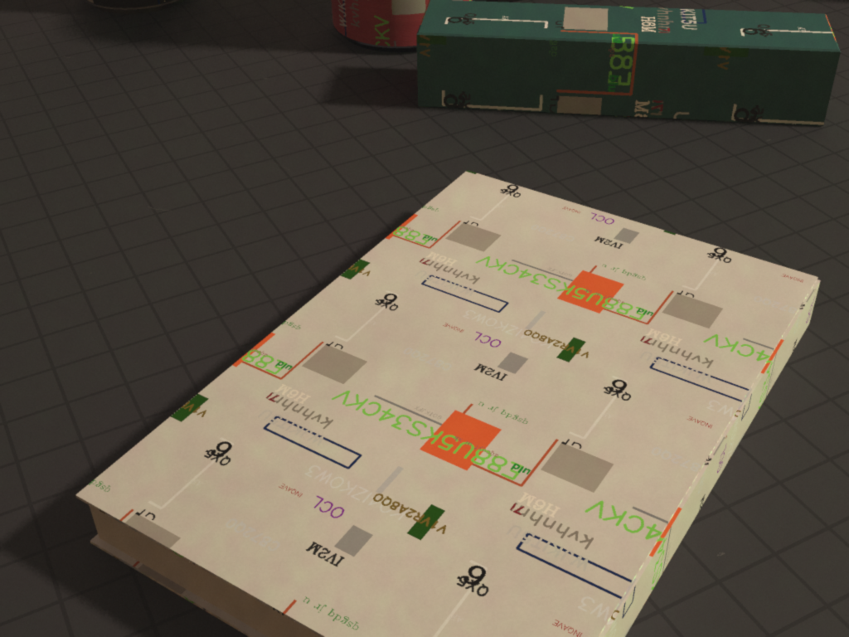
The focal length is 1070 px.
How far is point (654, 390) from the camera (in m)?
0.311
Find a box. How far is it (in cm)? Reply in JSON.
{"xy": [627, 61], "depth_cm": 47.0}
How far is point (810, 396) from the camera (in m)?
0.336
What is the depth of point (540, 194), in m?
0.398
